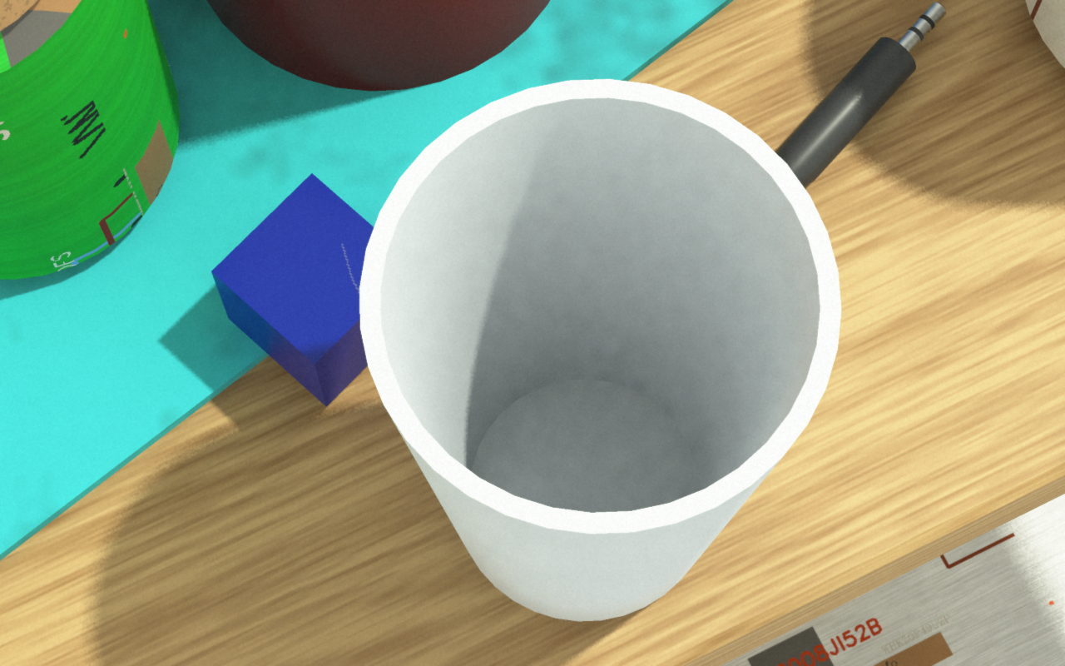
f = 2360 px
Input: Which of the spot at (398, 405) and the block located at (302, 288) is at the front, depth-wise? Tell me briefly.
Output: The spot at (398, 405) is closer.
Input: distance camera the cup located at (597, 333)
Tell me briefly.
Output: It's about 428mm away.
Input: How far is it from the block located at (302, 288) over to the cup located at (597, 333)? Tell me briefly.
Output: It's about 54mm.
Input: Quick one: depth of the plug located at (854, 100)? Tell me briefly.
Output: It's about 460mm away.
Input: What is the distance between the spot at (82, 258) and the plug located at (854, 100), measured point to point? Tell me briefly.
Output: Roughly 152mm in a straight line.
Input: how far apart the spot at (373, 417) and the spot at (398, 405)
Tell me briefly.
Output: Just about 114mm.
